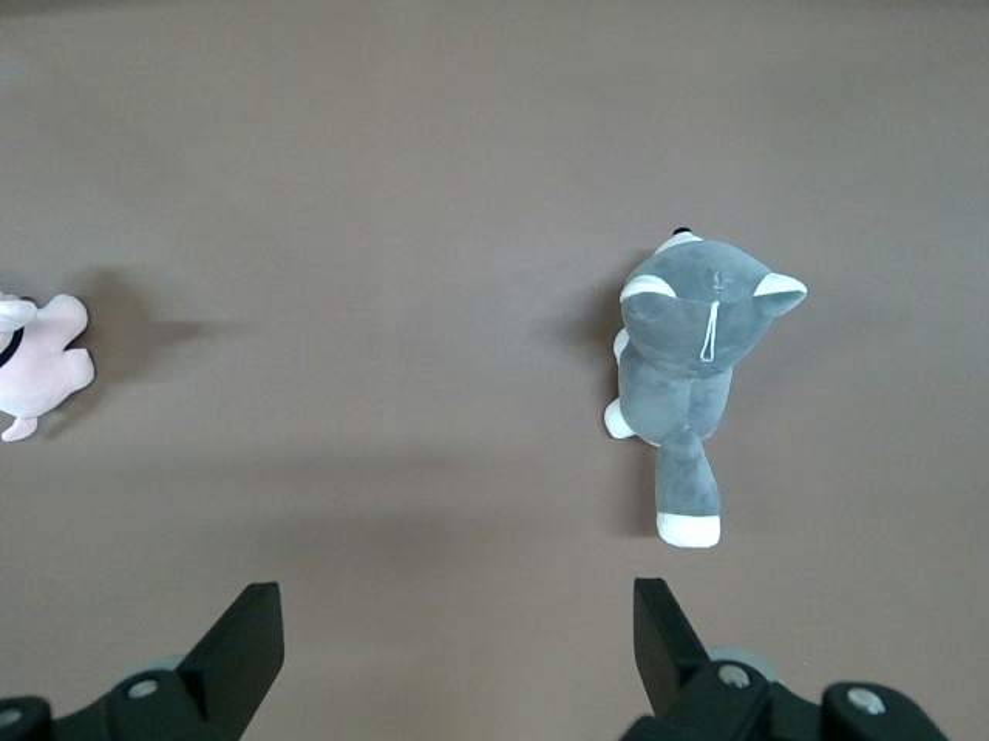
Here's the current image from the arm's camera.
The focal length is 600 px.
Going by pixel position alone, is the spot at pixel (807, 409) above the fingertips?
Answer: Yes.
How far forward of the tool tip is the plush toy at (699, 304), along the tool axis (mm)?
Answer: 293 millimeters forward.
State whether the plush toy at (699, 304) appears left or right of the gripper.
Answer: The plush toy at (699, 304)? right.
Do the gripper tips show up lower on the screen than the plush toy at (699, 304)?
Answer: Yes.
